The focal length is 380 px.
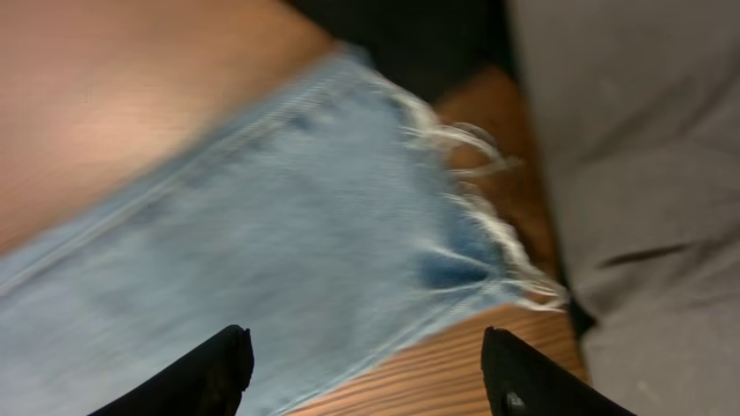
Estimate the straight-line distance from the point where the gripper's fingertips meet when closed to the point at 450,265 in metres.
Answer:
0.079

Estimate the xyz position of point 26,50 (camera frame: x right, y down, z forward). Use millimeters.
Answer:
(-141, -65, 154)

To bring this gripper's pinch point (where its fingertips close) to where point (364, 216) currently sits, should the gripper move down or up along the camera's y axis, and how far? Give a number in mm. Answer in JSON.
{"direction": "up", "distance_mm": 31}

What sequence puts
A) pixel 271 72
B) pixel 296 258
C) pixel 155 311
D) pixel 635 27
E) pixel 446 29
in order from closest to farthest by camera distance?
pixel 635 27 < pixel 446 29 < pixel 271 72 < pixel 296 258 < pixel 155 311

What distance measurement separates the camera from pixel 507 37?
4.68 inches

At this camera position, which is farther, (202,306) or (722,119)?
(202,306)

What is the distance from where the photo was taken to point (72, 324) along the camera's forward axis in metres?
0.212

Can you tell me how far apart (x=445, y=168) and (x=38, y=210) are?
0.651 feet

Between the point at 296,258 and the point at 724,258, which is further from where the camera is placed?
the point at 296,258

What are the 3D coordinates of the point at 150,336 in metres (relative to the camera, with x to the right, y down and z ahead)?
(-0.120, 0.073, 0.207)

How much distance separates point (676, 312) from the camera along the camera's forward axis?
133mm

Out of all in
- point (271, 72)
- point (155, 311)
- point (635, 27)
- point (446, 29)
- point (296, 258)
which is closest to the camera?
point (635, 27)

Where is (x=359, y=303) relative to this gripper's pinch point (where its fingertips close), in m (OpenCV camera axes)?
(-0.003, 0.011, 0.085)

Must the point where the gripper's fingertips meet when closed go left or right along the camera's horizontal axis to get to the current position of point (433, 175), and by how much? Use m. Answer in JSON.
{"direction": "right", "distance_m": 0.027}

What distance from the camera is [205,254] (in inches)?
7.13

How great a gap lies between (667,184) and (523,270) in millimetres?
61

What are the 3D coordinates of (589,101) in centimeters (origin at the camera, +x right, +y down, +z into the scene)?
(6.3, -3.0, 10.6)

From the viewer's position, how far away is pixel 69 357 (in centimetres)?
22.3

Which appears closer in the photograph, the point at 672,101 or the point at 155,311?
the point at 672,101

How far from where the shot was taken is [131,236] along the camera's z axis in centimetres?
18.3

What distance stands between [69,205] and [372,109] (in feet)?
0.511

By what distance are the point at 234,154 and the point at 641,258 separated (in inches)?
6.20

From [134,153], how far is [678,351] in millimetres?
238

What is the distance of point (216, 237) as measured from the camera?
176 mm

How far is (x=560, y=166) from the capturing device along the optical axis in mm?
117

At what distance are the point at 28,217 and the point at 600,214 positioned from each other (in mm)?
255

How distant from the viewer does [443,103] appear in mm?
140
